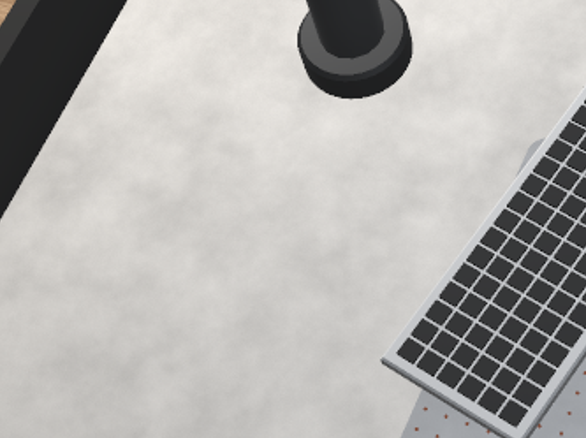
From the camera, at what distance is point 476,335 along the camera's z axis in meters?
1.093

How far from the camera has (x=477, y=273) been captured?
1.118 meters

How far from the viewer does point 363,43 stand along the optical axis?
47.44 inches

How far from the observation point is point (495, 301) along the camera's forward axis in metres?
1.103

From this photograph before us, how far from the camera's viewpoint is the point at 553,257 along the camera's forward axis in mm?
1112

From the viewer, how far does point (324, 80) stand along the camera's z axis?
1225mm

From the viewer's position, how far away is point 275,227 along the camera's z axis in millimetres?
1197
